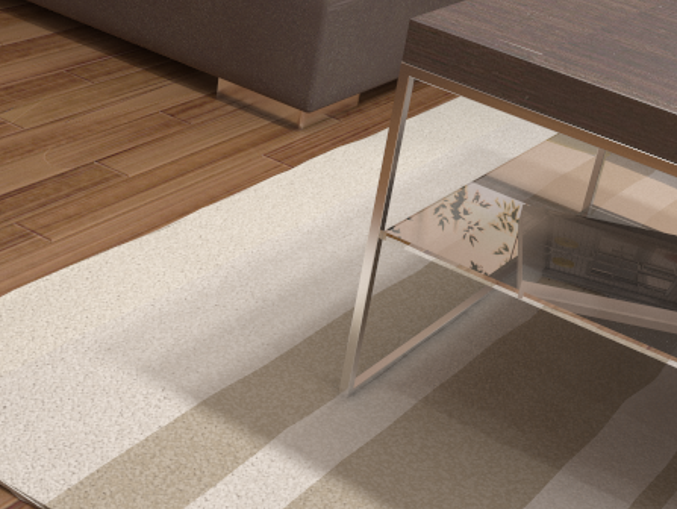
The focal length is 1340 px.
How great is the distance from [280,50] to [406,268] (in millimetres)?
644

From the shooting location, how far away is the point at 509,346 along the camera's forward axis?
2.10m

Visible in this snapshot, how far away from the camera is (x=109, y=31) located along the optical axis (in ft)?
9.63

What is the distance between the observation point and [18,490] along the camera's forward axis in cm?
160

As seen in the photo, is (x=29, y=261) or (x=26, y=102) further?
(x=26, y=102)

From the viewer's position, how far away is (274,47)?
271cm

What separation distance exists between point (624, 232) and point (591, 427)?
29 centimetres

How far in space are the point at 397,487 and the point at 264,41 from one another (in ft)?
4.08

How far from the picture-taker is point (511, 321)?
7.11 ft

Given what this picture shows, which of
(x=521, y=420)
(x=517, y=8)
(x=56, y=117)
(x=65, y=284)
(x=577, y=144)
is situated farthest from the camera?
(x=56, y=117)

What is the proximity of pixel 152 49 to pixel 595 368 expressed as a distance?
1288 millimetres

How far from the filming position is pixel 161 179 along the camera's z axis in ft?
8.06

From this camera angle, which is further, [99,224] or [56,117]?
[56,117]

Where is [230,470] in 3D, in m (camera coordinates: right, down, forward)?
(-0.14, 0.28, 1.70)

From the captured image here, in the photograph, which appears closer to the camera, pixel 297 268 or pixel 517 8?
pixel 517 8

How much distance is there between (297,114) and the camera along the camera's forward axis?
2767 millimetres

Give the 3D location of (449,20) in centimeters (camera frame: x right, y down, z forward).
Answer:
(14, -29, 167)

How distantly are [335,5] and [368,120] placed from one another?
1.06 ft

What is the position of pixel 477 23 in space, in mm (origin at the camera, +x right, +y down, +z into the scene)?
(173, -286, 1679)

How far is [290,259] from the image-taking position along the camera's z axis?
7.32ft

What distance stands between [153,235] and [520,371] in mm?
653

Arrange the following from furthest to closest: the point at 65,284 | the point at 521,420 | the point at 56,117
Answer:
1. the point at 56,117
2. the point at 65,284
3. the point at 521,420

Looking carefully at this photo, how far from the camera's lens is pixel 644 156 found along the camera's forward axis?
154cm
